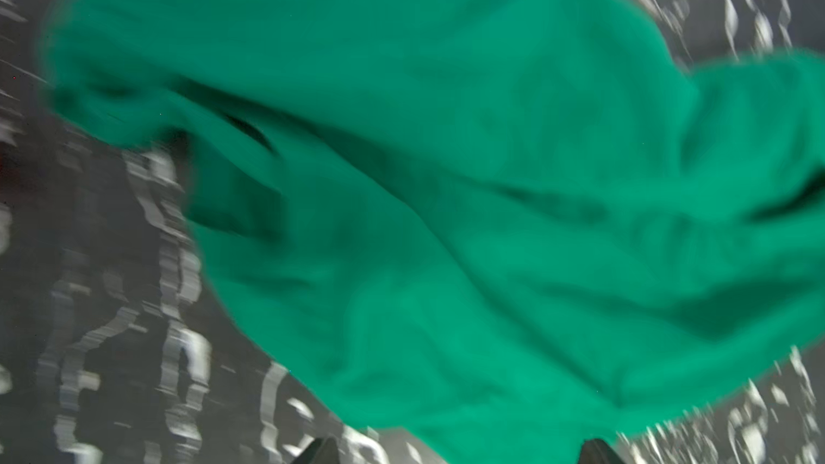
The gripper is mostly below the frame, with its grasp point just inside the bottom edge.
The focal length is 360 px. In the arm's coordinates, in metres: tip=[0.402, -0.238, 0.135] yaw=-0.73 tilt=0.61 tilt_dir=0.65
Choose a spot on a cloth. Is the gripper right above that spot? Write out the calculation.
Cloth: pixel (524, 233)
Where the gripper would land: (435, 376)
Gap right in the image ≈ 0.051 m
Gap up in the image ≈ 0.075 m
Image right, in the arm's axes = (cos(yaw), sin(yaw)) = (cos(-0.73), sin(-0.73)) = (0.745, -0.667)
Image up, in the arm's axes = (-sin(yaw), cos(yaw)) = (0.667, 0.745)
Move = gap right × image right + gap up × image up = 0.051 × (0.745, -0.667) + 0.075 × (0.667, 0.745) = (0.088, 0.022) m
Target = tip + move = (0.402, -0.238) + (0.088, 0.022) = (0.490, -0.216) m
Distance to move = √(0.088² + 0.022²) = 0.091 m
Lined up (within 0.02 m)? 0.091 ≥ 0.02, so no
